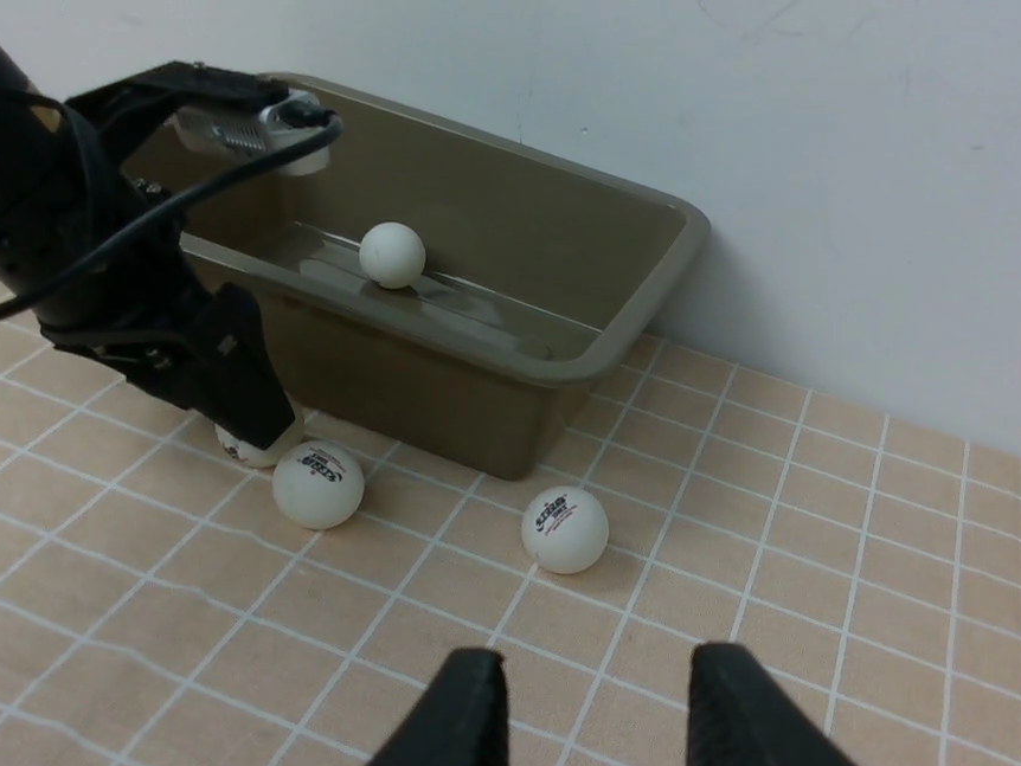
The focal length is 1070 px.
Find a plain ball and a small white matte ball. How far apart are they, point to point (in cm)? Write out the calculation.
Plain ball: pixel (393, 256), depth ~ 64.8 cm
Small white matte ball: pixel (320, 477), depth ~ 47.0 cm
Offset across the image ~ 12.8 cm
Depth offset = 64.8 - 47.0 = 17.8 cm
Distance = sqrt(offset across the image**2 + depth offset**2) = sqrt(12.8**2 + 17.8**2) = 21.9 cm
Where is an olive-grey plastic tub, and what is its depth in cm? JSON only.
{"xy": [456, 362], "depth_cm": 48.7}
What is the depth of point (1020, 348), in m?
0.61
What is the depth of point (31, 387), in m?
0.54
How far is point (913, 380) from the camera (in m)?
0.65
